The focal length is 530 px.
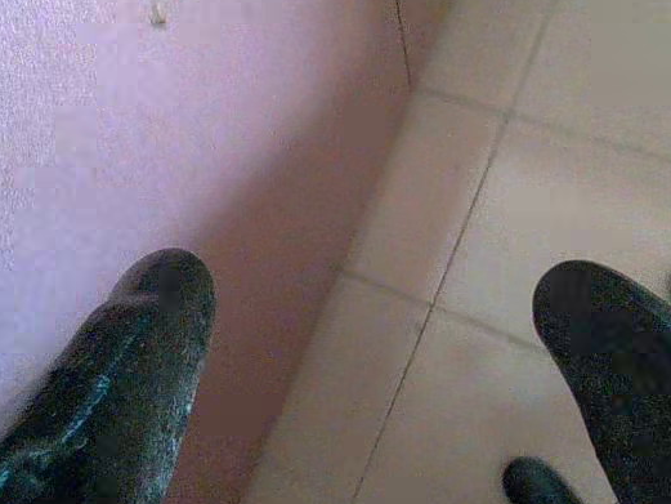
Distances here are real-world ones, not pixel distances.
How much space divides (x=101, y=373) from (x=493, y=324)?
66.6cm

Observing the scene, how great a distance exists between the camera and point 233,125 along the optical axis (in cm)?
33.9

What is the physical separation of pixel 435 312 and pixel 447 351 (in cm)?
5.3

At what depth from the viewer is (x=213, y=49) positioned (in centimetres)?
28.8

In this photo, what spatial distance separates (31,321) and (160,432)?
0.695 feet

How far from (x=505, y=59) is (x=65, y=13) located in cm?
65.5

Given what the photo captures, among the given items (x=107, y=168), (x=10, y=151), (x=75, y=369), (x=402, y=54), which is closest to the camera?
(x=75, y=369)

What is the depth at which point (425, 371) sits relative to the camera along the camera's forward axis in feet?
2.27

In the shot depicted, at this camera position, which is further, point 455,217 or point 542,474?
point 455,217

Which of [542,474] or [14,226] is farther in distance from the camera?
[542,474]

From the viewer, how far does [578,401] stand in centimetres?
8.7

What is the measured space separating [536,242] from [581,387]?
64.0 cm

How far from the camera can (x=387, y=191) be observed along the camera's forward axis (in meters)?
0.74

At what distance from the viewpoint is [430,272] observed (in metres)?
0.71

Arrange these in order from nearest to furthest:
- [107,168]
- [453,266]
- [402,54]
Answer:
[107,168] → [402,54] → [453,266]

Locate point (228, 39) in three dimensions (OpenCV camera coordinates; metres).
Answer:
(-0.061, -0.121, 0.296)

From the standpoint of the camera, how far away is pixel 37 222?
23.3 centimetres

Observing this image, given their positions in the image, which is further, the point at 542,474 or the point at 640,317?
the point at 542,474

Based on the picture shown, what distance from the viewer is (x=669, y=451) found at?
0.07 m

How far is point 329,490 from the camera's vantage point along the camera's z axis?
0.70 m

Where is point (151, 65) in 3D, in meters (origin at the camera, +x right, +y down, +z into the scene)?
(-0.090, -0.091, 0.253)

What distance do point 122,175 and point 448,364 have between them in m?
0.53

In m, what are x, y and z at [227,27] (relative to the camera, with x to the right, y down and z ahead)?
(-0.061, -0.126, 0.291)
